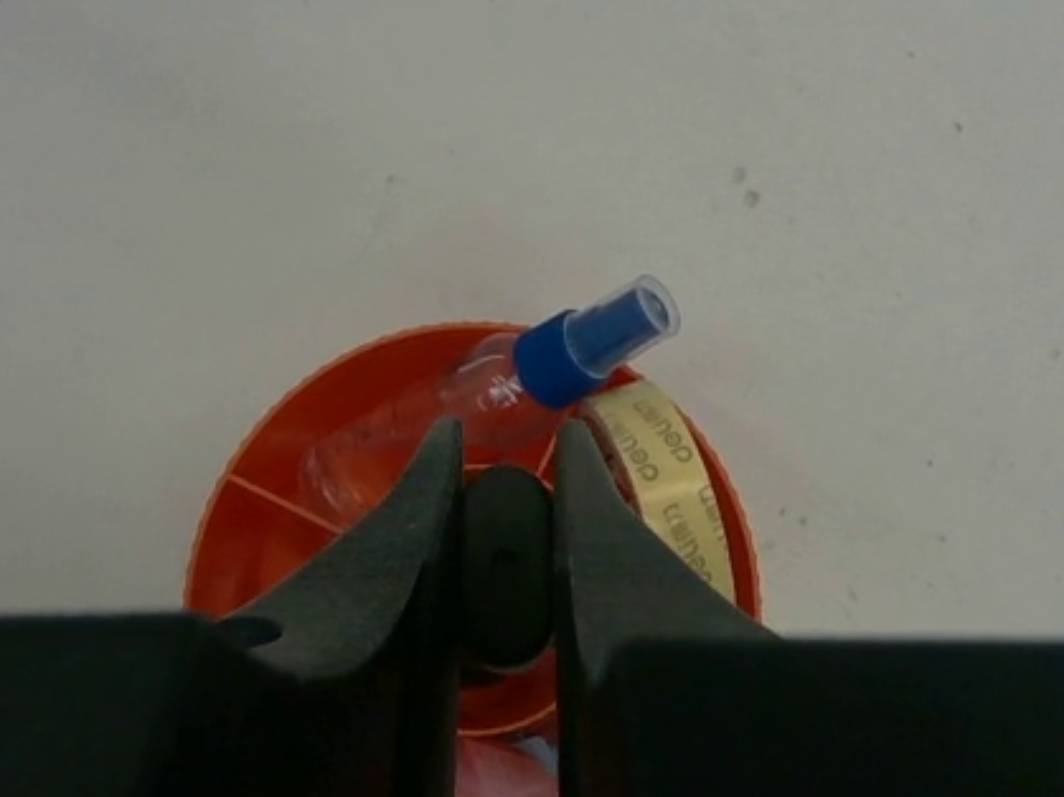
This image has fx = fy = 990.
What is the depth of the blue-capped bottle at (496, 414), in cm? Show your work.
Real size ~ 3.0 cm
Edges: (465, 357), (517, 452)
Apparent size = sqrt((517 - 465)**2 + (452 - 357)**2) = 108 px
Distance from the camera = focal length * real size / apparent size = 990 * 3.0 / 108 = 27.5 cm
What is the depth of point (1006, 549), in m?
0.361
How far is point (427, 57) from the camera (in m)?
0.404
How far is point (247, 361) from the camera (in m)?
0.360
